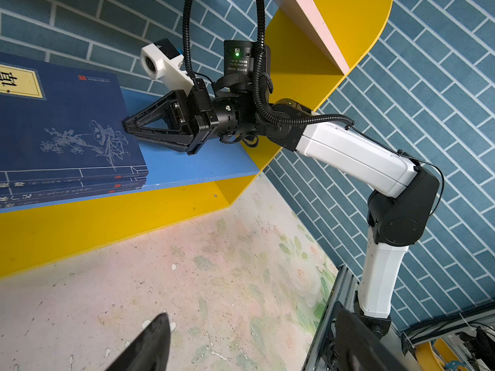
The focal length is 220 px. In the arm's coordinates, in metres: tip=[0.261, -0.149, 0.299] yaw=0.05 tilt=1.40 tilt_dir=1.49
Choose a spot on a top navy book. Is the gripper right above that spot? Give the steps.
Top navy book: pixel (39, 115)
Going straight down, the gripper lands: below the image
Gap right in the image ≈ -0.177 m
Gap up in the image ≈ 0.172 m
Image right, in the arm's axes = (cos(yaw), sin(yaw)) = (cos(0.05), sin(0.05)) = (0.999, 0.050)
Image up, in the arm's axes = (-sin(yaw), cos(yaw)) = (-0.050, 0.999)
Move = gap right × image right + gap up × image up = -0.177 × (0.999, 0.050) + 0.172 × (-0.050, 0.999) = (-0.185, 0.163) m
Target = tip + move = (0.261, -0.149) + (-0.185, 0.163) = (0.076, 0.014) m
Distance to move = √((-0.185)² + 0.163²) = 0.247 m
Lined up (within 0.02 m)? 0.247 ≥ 0.02, so no
